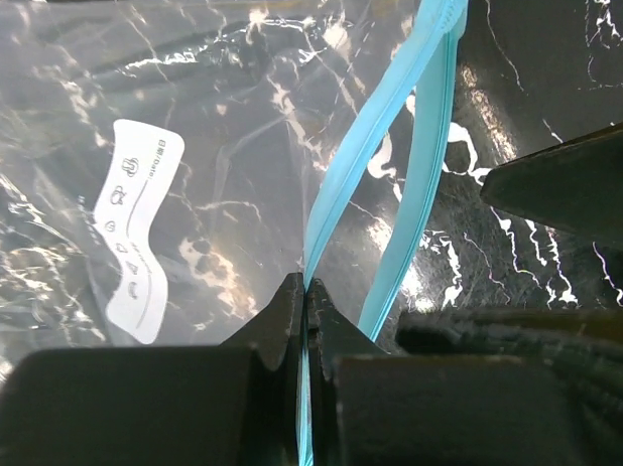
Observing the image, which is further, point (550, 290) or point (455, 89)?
point (550, 290)

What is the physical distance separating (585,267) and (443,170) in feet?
0.393

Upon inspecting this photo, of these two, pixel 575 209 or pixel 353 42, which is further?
pixel 353 42

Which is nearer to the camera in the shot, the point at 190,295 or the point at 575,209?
the point at 575,209

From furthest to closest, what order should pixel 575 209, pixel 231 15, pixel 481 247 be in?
pixel 481 247 > pixel 231 15 > pixel 575 209

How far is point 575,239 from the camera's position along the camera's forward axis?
25.7 cm

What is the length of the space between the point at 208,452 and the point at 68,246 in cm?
26.2

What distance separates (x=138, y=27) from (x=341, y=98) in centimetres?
12.4

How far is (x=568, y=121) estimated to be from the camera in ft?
0.796

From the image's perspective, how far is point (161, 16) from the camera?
8.91 inches

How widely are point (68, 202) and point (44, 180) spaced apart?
0.019 metres

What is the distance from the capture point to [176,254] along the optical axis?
0.252 meters

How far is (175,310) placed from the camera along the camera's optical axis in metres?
0.259

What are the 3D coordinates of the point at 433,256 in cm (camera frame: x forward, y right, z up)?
(25.6, 8.0, -1.5)

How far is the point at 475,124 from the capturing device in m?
0.242

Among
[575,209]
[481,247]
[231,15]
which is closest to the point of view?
[575,209]

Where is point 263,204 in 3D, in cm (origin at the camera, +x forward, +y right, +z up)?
(24.8, -3.0, 1.8)

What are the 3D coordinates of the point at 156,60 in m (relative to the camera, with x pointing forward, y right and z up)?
(0.230, -0.091, 0.101)

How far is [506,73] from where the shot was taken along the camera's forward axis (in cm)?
23.7

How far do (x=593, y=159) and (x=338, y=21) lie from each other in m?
0.167

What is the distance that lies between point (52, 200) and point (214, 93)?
12.2 centimetres

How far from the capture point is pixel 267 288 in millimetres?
258

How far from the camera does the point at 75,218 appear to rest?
24.6cm
